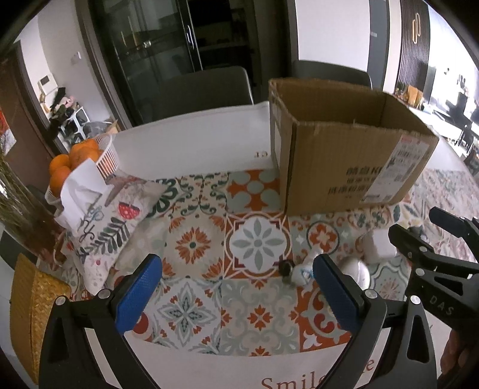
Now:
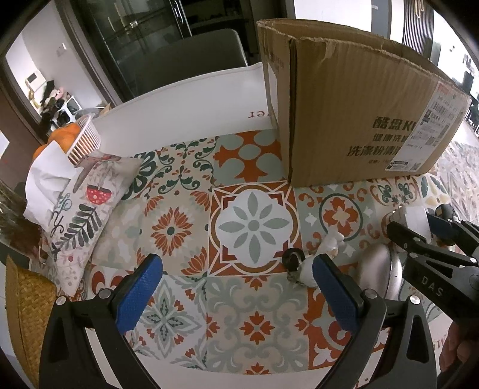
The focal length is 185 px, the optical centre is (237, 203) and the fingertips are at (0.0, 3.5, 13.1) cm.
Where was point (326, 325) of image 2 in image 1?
[311, 316]
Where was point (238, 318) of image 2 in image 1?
[246, 310]
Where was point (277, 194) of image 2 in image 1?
[275, 221]
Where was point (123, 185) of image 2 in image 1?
[149, 205]
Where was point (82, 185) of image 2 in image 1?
[113, 201]
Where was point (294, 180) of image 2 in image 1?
[288, 211]
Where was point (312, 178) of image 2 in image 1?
[302, 210]
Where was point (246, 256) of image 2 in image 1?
[252, 265]
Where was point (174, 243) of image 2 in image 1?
[196, 254]
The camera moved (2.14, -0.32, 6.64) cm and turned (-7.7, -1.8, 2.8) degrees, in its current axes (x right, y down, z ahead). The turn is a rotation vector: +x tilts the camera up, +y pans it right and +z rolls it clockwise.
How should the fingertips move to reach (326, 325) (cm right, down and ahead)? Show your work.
Same point in image 1: (311, 316)
Lens distortion: too large to triangulate
Estimated depth ≈ 12.4 cm
Right of the camera ≈ 7.9 cm
Down from the camera ≈ 10.9 cm
Offset = (right, down, depth) - fingertips = (7.9, 10.9, 12.4) - (0.0, 3.5, 13.1) = (7.9, 7.4, -0.7) cm
Between the fingers? no
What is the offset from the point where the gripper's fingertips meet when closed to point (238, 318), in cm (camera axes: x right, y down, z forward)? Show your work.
Same point in image 1: (246, 310)
Lens distortion: significant, but it mostly cancels in the depth
Without the rotation = (246, 310) rotated by (7.7, 1.8, -2.8) degrees = (255, 279)
Parallax in y = 279 - 318 = -39 px
Pixels from centre = 279 - 203 = 76 px
Depth = (focal length * move down - pixels from centre * move ahead) / parallax = (185 * (-0.32) - 76 * 6.64) / (-39) = (-59.2 - 504.64) / (-39) = -563.84 / (-39) = 14.5 cm
Right of the camera ≈ 0.1 cm
Down from the camera ≈ 10.5 cm
Offset = (right, down, depth) - fingertips = (0.1, 10.5, 14.5) - (0.0, 3.5, 13.1) = (0.1, 7.0, 1.4) cm
Between the fingers? no
